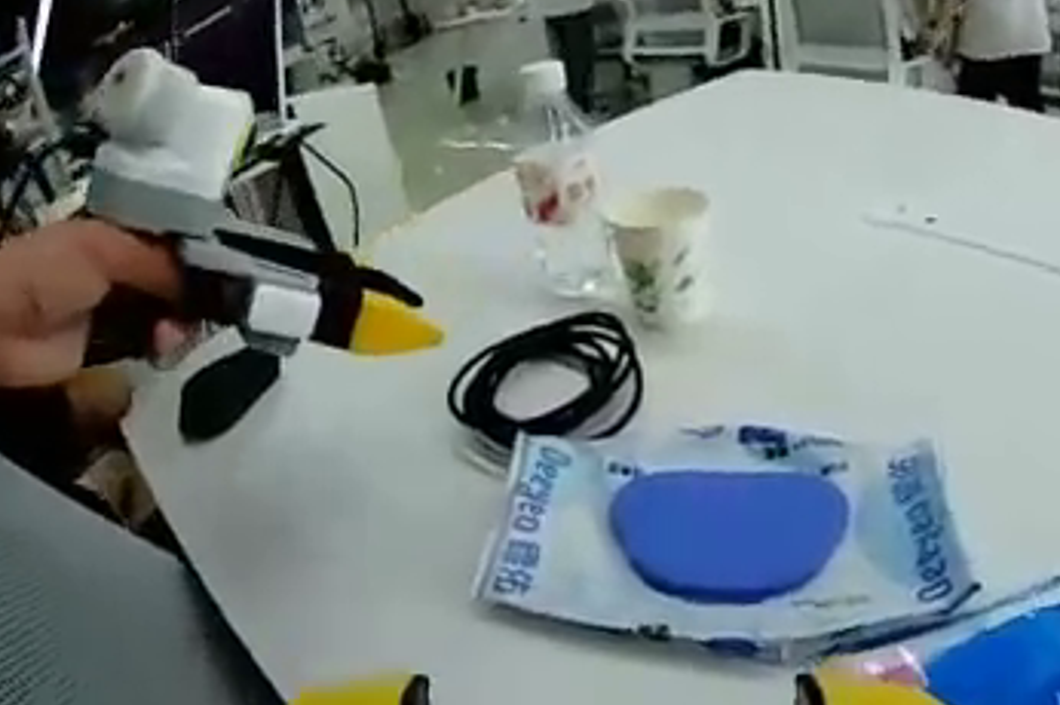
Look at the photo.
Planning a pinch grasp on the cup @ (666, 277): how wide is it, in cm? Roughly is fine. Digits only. 6
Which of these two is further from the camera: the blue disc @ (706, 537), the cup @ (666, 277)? cup
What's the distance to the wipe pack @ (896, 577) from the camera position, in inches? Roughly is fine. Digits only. 10
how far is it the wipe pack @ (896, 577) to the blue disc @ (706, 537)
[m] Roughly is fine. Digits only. 0.09
